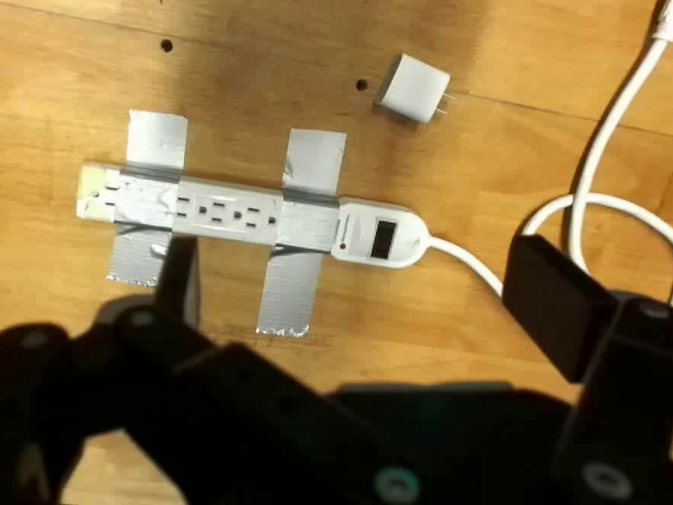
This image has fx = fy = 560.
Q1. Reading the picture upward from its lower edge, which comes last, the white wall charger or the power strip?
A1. the white wall charger

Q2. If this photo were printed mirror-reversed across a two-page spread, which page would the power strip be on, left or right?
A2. right

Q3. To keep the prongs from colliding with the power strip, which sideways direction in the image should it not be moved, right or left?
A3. left

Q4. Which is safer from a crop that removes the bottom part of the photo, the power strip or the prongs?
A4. the prongs

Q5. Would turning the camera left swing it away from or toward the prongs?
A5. away from

